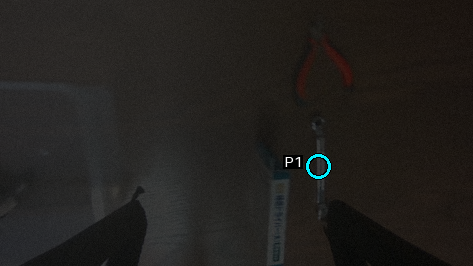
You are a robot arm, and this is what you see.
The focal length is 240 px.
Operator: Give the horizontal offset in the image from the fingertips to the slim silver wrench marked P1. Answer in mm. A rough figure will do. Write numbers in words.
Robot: right: one hundred nineteen millimetres
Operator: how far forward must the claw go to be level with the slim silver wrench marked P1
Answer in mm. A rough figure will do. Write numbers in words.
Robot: two hundred nineteen millimetres
